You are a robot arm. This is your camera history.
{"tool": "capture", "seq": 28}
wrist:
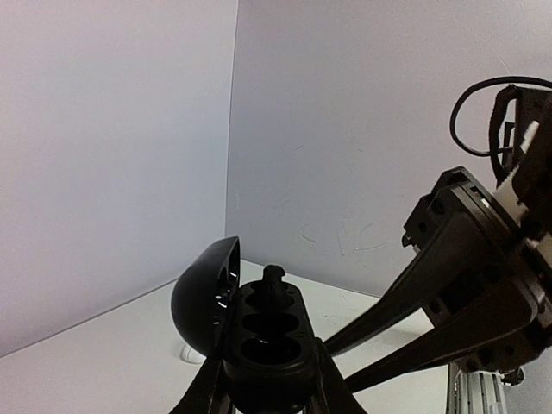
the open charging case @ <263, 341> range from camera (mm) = 74
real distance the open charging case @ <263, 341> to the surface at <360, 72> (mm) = 780
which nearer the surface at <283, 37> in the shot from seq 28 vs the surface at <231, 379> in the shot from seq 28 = surface at <231, 379> in the shot from seq 28
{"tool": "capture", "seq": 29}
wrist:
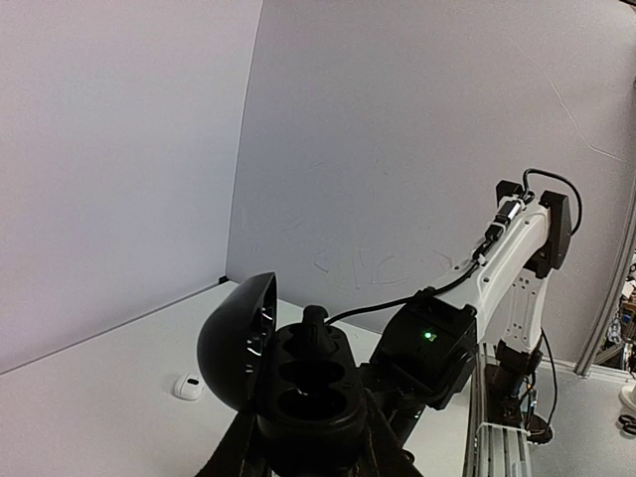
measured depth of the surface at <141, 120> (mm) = 611
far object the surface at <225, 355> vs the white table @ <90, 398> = white table @ <90, 398>
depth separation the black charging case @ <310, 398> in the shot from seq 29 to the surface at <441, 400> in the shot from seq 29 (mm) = 177
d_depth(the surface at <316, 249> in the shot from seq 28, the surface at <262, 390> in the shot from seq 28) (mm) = 797
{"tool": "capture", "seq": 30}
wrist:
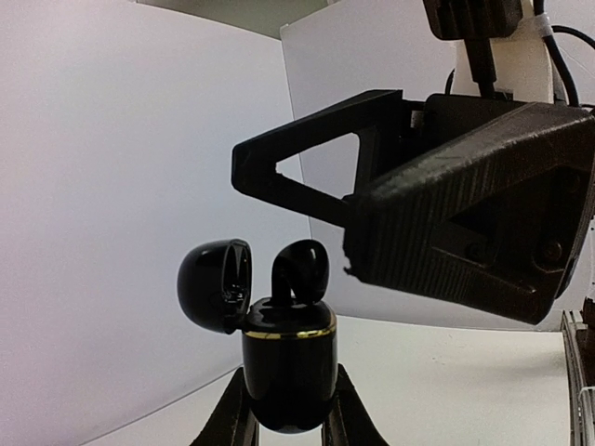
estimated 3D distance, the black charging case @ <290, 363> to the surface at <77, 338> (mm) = 587
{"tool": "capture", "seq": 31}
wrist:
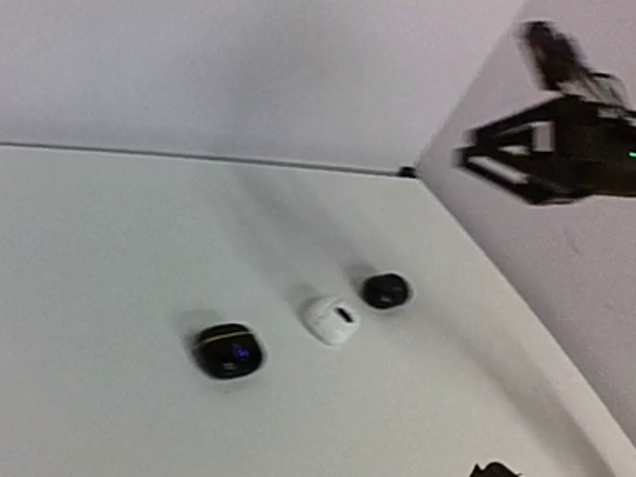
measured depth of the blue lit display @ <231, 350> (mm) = 427
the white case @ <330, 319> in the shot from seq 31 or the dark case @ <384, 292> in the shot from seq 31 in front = white case
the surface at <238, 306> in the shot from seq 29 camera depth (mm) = 93
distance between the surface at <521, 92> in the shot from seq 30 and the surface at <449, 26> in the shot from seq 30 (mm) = 40
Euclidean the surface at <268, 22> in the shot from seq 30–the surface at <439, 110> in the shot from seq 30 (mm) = 1194
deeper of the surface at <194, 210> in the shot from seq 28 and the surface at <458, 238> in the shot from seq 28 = surface at <194, 210> in the shot from seq 28
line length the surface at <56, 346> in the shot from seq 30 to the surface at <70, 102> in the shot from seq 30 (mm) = 446
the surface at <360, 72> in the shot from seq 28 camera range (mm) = 706
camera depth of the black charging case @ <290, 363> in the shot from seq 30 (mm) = 59
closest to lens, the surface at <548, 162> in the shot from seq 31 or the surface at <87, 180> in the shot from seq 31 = surface at <548, 162> in the shot from seq 31
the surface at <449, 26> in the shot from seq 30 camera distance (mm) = 96
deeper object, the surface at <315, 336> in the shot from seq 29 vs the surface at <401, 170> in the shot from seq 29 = surface at <401, 170> in the shot from seq 29
